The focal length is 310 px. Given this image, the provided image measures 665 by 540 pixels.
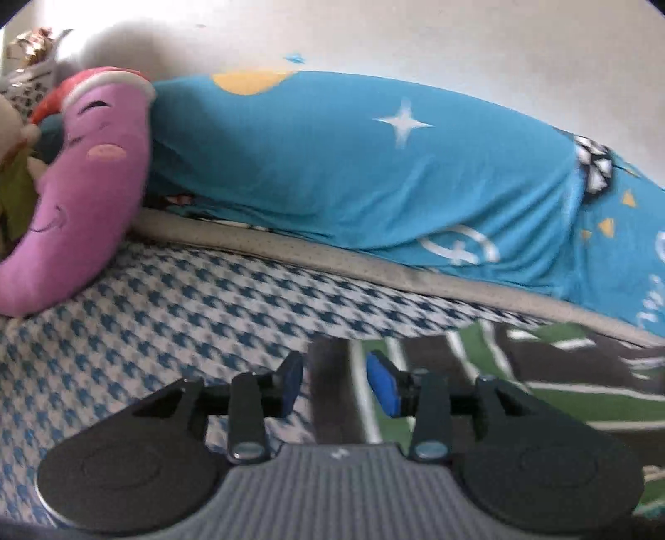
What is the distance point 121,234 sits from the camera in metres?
0.241

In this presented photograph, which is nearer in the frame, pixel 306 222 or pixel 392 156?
pixel 392 156

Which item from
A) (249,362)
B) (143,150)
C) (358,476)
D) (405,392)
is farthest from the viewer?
(143,150)

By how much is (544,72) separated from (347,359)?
0.364 m

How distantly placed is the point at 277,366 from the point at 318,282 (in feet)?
0.298

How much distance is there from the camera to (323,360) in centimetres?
20.9

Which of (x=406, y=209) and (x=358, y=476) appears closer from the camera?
(x=358, y=476)

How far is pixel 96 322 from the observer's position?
0.667 ft

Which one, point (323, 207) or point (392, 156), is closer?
point (392, 156)

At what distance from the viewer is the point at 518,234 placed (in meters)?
0.250

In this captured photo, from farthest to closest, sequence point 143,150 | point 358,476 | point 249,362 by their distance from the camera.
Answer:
point 143,150 → point 249,362 → point 358,476

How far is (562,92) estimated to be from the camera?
0.230 meters

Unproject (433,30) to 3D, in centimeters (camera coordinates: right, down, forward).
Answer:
(10.2, -27.8, 24.1)

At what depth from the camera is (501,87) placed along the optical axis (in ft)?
0.842

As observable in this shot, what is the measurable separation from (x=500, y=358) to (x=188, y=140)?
379mm

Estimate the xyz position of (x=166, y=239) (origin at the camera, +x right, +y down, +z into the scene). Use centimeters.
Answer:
(-18.1, -4.8, 28.8)

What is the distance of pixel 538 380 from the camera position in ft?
0.607

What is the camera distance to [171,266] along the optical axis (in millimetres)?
257

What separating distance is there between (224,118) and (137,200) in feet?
0.411

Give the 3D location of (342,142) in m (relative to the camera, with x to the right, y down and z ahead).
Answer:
(0.003, -0.132, 0.266)

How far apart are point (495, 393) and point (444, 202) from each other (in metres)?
0.211

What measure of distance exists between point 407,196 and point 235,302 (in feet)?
0.576

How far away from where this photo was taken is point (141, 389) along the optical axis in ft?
0.585
